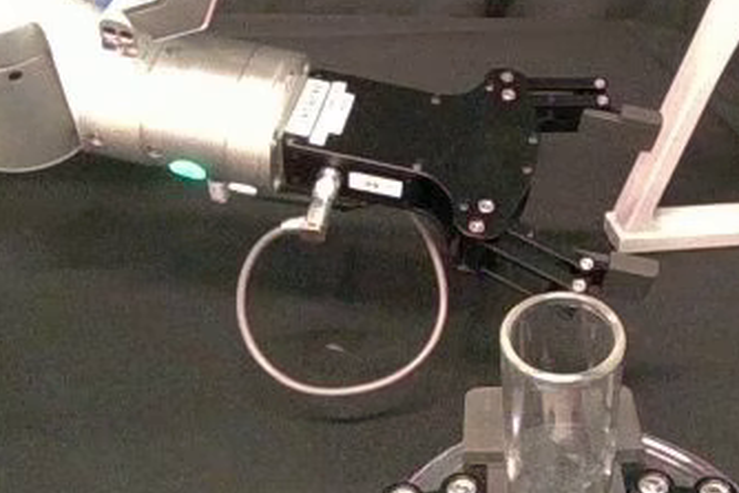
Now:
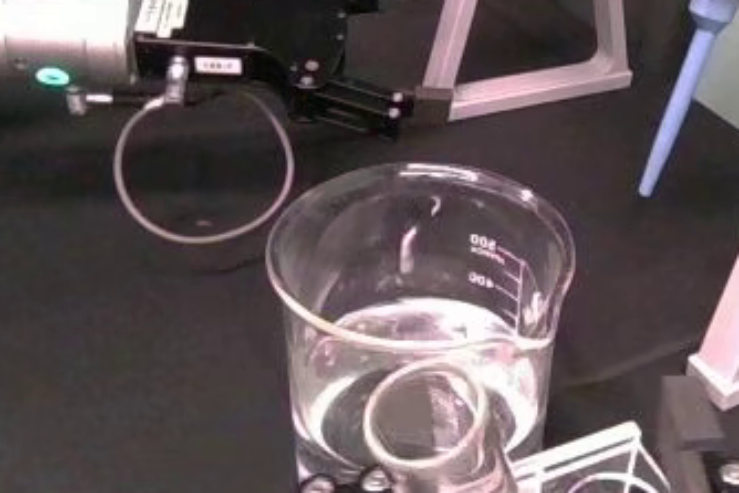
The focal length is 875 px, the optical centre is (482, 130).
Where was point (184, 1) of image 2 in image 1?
[349, 99]
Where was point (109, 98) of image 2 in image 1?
[253, 190]
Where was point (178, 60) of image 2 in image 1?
[329, 174]
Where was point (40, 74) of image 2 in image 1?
[175, 165]
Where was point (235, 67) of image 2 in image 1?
[395, 190]
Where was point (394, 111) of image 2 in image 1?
[580, 283]
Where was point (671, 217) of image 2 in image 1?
out of view
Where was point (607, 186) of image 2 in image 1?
out of view
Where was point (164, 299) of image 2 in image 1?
[271, 448]
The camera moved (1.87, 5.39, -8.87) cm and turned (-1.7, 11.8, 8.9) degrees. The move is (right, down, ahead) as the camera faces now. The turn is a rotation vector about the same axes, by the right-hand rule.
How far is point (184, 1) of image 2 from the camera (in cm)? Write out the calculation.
In image 1: (349, 99)
Lens distortion: small
Corrected for the turn = (349, 99) rotated by (1.7, -11.8, -8.9) degrees = (151, 107)
Disparity in y = 107 - 1 = 106 px
Pixels from centre = 107 - 130 = -23 px
Depth = (focal length * move down - pixels from centre * move ahead) / disparity = (875 * 5.39 - (-23) * (-8.87)) / 106 = (4716.25 - 204.01) / 106 = 4512.24 / 106 = 42.6 cm
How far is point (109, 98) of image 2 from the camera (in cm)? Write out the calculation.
In image 1: (253, 190)
Lens distortion: small
Corrected for the turn = (253, 190) rotated by (1.7, -11.8, -8.9) degrees = (59, 220)
Disparity in y = 220 - 98 = 122 px
Pixels from centre = 220 - 130 = 90 px
Depth = (focal length * move down - pixels from centre * move ahead) / disparity = (875 * 5.39 - 90 * (-8.87)) / 122 = (4716.25 - (-798.3)) / 122 = 5514.55 / 122 = 45.2 cm
